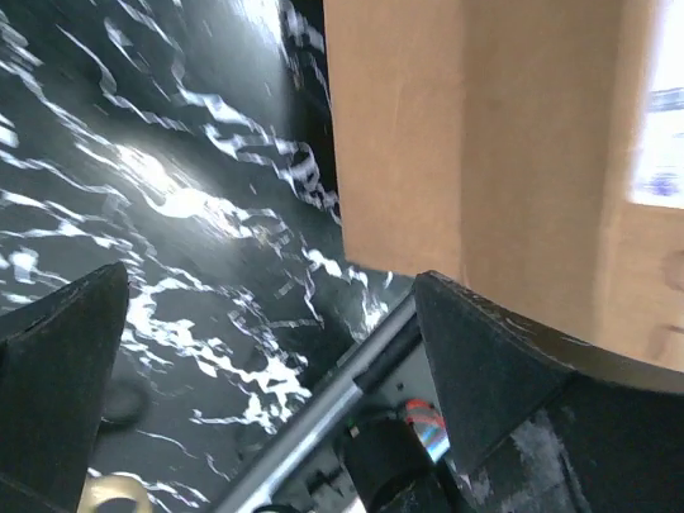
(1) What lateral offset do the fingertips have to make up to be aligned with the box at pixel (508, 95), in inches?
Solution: Maybe 3.5 inches to the right.
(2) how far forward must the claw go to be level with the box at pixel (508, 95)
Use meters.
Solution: Estimated 0.076 meters.
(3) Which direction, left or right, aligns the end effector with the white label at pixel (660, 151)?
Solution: The answer is right.
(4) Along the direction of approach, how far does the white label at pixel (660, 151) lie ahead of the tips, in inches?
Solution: About 1.2 inches, forward only.
